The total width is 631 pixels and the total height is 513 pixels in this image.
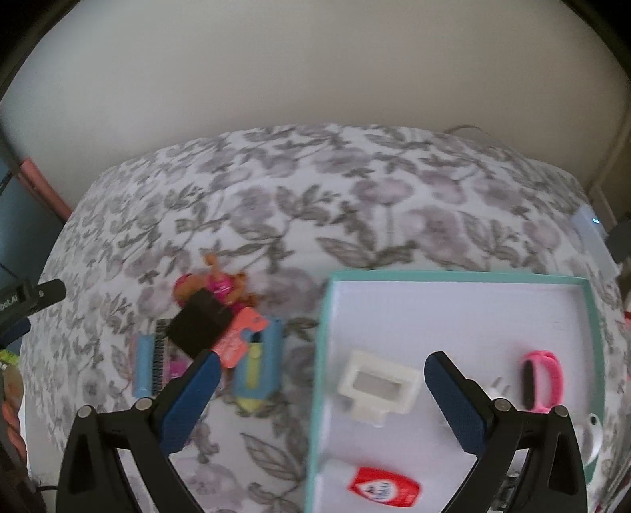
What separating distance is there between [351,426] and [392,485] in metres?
0.057

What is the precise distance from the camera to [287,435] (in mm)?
153

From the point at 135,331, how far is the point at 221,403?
0.479ft

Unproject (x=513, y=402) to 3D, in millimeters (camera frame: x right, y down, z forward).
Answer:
(166, 117, 127)

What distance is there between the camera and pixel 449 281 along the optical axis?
7.11 inches

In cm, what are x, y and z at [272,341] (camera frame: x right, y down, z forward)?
(-3.3, 6.6, 18.1)

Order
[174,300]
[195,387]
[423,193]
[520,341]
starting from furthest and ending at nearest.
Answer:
[423,193] > [174,300] > [520,341] > [195,387]

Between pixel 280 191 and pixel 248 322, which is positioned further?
pixel 280 191

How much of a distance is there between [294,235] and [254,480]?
0.233m

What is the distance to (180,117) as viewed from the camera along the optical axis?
1.368ft

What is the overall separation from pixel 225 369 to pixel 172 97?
52.7 centimetres

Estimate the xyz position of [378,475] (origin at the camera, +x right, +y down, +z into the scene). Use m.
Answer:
(0.042, 0.147, 0.113)

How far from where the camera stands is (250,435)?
0.512 feet

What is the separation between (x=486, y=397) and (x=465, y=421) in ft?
0.036

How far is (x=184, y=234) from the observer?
283 millimetres

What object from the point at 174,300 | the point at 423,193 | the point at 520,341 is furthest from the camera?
the point at 423,193

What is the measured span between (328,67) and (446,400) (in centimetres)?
42.7

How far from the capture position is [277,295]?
21.8cm

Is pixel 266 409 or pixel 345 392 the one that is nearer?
pixel 345 392

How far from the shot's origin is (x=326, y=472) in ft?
0.401

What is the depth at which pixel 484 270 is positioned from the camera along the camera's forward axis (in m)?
0.197

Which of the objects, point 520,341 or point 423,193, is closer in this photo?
point 520,341

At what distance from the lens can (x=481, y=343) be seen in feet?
0.530
